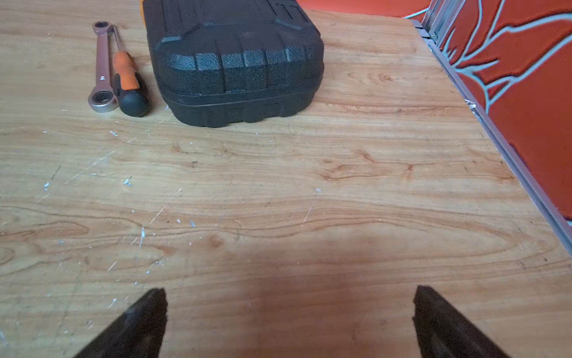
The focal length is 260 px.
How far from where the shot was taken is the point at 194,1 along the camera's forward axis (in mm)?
216

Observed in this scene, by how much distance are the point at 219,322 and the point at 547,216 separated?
11.58 inches

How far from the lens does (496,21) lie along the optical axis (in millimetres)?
316

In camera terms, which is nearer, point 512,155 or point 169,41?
point 169,41

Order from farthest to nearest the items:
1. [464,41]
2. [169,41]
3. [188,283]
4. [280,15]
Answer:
[464,41] > [280,15] > [169,41] > [188,283]

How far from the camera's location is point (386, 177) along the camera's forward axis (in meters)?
0.226

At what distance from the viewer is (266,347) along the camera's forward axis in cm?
15.4

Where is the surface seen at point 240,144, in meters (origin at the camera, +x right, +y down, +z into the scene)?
(-0.040, -0.029, 0.227)

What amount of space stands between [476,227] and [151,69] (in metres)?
0.328

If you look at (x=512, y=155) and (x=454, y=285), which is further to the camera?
(x=512, y=155)

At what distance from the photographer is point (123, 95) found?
21.0 cm

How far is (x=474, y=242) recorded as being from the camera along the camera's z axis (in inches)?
8.02

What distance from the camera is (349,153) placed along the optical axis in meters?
0.236

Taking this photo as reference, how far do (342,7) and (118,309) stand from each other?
1.505 feet

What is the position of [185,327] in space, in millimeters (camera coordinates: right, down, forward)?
(-56, 76, 155)

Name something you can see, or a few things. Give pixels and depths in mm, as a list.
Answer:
- black tool case [228,34]: 197 mm
- orange-handled screwdriver [126,78]: 217 mm
- wrench [102,66]: 250 mm

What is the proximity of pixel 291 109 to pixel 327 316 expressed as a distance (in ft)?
0.514

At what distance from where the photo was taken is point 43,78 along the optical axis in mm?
242
